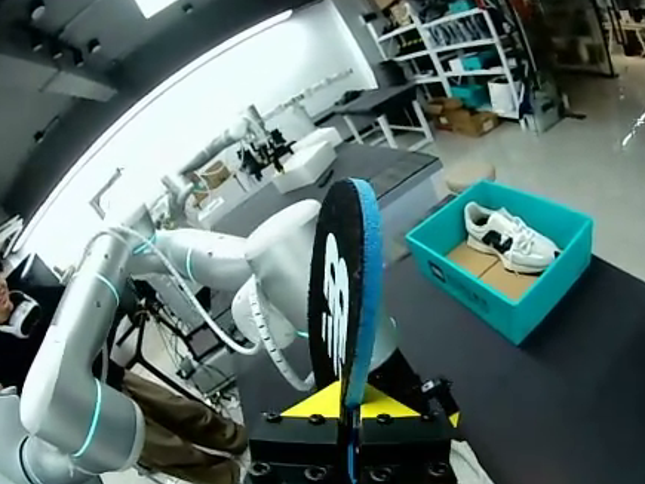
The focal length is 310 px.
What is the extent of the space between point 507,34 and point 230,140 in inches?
113.38

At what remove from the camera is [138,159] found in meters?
4.014

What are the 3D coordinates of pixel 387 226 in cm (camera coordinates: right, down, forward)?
(29.8, -7.3, 140.9)

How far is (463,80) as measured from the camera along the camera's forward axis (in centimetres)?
344.9

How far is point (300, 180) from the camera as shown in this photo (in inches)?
77.85

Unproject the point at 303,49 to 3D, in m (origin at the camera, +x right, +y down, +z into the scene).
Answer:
(-0.361, -2.963, 4.149)

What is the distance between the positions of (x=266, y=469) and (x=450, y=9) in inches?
152.54

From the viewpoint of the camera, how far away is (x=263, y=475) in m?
0.061

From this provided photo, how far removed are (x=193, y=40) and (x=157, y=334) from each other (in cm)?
397.6

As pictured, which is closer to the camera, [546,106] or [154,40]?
[546,106]

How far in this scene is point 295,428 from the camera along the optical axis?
78 millimetres

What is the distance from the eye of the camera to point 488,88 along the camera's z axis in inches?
125.01

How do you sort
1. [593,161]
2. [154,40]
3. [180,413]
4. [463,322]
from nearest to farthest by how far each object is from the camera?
1. [463,322]
2. [180,413]
3. [593,161]
4. [154,40]

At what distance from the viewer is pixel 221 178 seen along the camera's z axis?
14.114 ft

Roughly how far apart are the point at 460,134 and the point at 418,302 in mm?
3319

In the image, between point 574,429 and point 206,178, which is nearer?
point 574,429

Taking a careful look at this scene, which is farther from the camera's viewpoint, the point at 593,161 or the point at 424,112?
the point at 424,112

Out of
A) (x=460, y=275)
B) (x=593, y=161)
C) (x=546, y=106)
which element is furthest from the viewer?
(x=546, y=106)

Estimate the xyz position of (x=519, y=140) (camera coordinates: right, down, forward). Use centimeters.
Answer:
(198.5, -110.0, 262.3)

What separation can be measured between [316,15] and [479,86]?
8.988 feet

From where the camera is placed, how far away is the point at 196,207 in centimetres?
433.0

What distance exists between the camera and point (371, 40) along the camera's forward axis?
4175mm

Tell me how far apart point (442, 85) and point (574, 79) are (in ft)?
7.664
